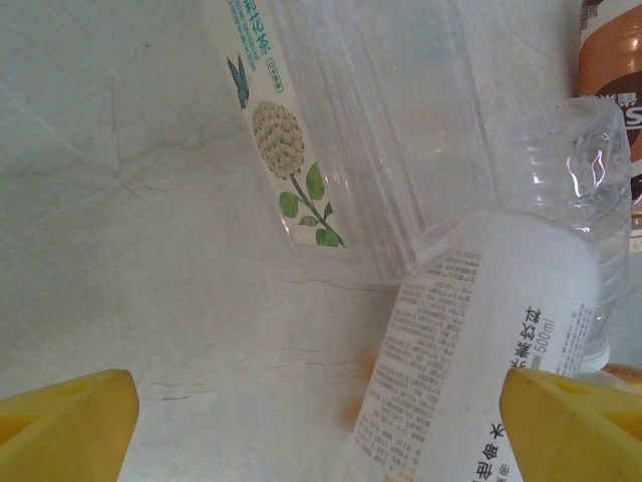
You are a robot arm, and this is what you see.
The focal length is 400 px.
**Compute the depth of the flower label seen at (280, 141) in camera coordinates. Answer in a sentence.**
The distance between the lens and the flower label seen at (280, 141) is 10.5 centimeters.

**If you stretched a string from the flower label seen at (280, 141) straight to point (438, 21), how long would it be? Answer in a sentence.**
A string stretched from the flower label seen at (280, 141) to point (438, 21) would measure 12.6 centimeters.

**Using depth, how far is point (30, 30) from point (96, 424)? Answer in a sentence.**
The distance from point (30, 30) to point (96, 424) is 9.8 centimeters.

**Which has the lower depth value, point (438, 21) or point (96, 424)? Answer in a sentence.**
Of point (438, 21) and point (96, 424), nearest the camera position is point (96, 424).

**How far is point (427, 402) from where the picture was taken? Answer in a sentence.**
The camera's distance to point (427, 402) comes out to 12.3 centimeters.

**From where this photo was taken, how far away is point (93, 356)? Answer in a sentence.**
Looking through the camera, point (93, 356) is about 11.2 centimeters away.

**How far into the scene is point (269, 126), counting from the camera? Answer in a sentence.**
The camera sees point (269, 126) at a depth of 10.6 centimeters.

